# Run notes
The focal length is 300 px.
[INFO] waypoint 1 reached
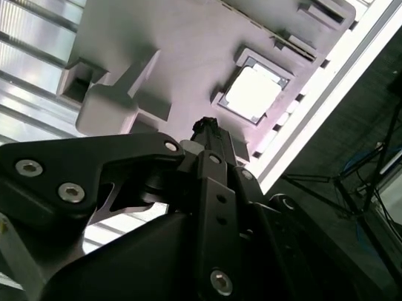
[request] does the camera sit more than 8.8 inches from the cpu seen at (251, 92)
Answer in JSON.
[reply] {"estimate": true}
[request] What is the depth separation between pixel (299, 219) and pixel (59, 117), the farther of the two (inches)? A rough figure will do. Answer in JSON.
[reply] {"estimate_in": 8}
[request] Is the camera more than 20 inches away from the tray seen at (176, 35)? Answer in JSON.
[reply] {"estimate": false}
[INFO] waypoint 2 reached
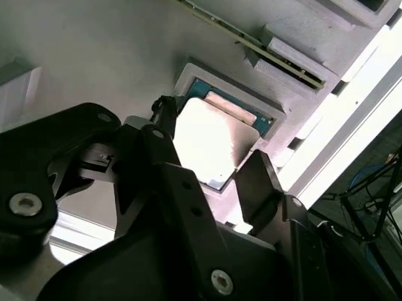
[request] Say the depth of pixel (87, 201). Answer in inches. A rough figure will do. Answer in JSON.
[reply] {"estimate_in": 8}
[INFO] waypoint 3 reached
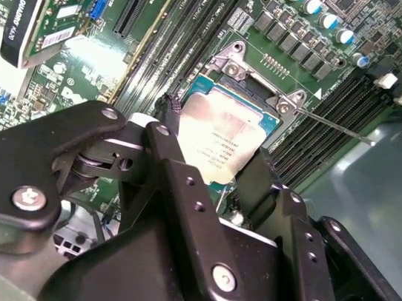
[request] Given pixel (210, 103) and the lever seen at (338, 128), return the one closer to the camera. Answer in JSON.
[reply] {"estimate": "pixel (210, 103)"}
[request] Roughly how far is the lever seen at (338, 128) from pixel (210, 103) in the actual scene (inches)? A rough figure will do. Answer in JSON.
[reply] {"estimate_in": 5}
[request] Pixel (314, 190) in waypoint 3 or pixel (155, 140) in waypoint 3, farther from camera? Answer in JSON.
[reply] {"estimate": "pixel (314, 190) in waypoint 3"}
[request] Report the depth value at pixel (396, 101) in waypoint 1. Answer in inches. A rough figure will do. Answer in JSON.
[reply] {"estimate_in": 47}
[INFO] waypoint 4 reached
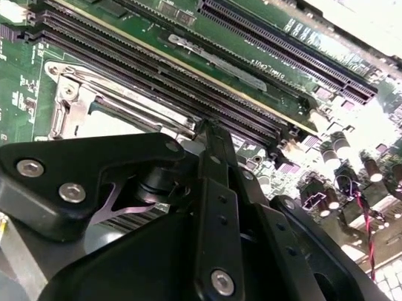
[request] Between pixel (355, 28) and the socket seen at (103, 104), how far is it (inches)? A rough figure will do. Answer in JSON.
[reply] {"estimate_in": 5}
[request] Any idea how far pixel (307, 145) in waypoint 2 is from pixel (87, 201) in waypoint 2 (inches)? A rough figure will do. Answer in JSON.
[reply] {"estimate_in": 6}
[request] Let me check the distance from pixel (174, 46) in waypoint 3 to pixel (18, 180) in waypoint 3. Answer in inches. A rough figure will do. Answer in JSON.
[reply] {"estimate_in": 6}
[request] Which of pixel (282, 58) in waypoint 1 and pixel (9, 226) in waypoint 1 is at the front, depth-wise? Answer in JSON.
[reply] {"estimate": "pixel (9, 226) in waypoint 1"}
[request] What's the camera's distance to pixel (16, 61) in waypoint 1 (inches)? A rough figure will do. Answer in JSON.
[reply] {"estimate_in": 12}
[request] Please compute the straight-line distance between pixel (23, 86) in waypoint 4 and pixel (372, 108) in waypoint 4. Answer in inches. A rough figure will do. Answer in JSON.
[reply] {"estimate_in": 8}
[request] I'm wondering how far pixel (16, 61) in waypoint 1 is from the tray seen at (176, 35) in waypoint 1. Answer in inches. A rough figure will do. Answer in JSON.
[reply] {"estimate_in": 7}
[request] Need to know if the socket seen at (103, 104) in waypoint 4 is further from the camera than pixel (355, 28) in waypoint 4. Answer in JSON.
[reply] {"estimate": true}
